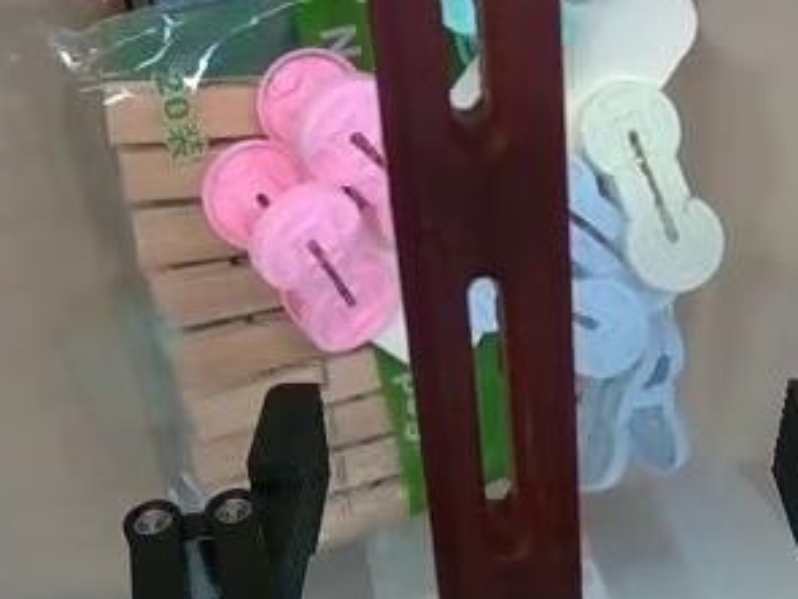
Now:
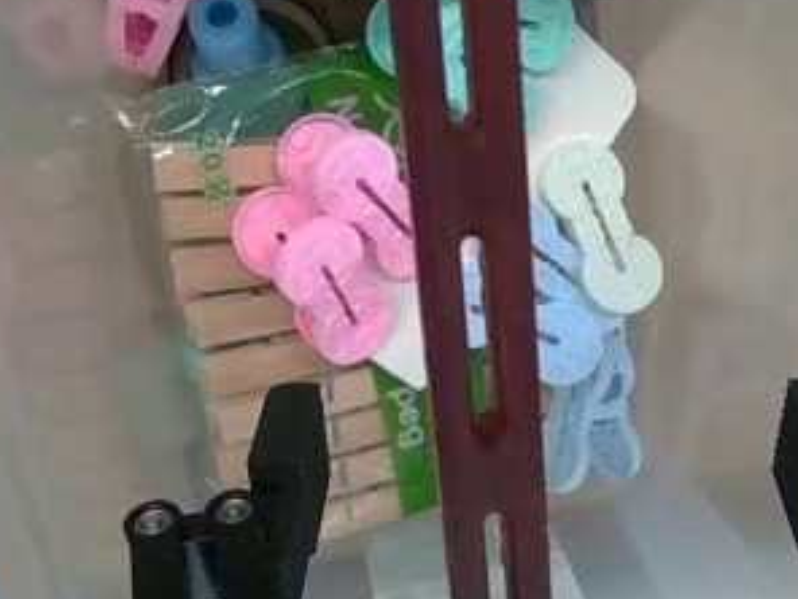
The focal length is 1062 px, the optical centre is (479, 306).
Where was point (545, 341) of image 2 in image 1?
[582, 324]
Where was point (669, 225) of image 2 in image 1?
[731, 185]
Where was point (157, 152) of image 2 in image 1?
[110, 96]
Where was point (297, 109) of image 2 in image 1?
[282, 42]
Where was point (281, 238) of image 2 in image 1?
[263, 202]
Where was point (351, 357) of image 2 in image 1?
[349, 342]
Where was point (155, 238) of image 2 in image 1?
[112, 199]
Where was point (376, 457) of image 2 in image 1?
[379, 450]
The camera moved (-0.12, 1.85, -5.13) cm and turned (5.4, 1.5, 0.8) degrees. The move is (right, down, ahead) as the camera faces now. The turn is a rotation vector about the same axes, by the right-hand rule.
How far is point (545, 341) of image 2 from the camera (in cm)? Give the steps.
In image 1: (582, 324)
Lens distortion: small
Without the rotation = (582, 324) rotated by (-5.4, -1.5, -0.8) degrees = (555, 423)
Shift in y = 423 − 341 = 82 px
Pixels from centre = 423 − 306 = 117 px
Depth = (focal length × move down − pixels from centre × move ahead) ÷ shift = (1062 × 1.85 − 117 × (-5.13)) ÷ 82 = (1964.7 − (-600.21)) ÷ 82 = 2564.91 ÷ 82 = 31.3 cm
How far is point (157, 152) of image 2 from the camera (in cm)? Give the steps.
In image 1: (110, 96)
Lens distortion: small
Without the rotation = (110, 96) rotated by (-5.4, -1.5, -0.8) degrees = (82, 202)
Shift in x = 82 − 157 = -75 px
Pixels from centre = 82 − 479 = -397 px
Depth = (focal length × move right − pixels from centre × move ahead) ÷ shift = (1062 × (-0.12) − (-397) × (-5.13)) ÷ (-75) = (-127.44 − 2036.61) ÷ (-75) = -2164.05 ÷ (-75) = 28.9 cm
